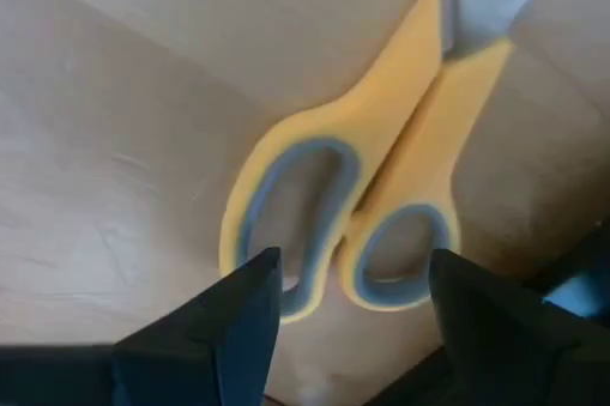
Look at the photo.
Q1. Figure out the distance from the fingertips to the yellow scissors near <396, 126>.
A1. 40 millimetres

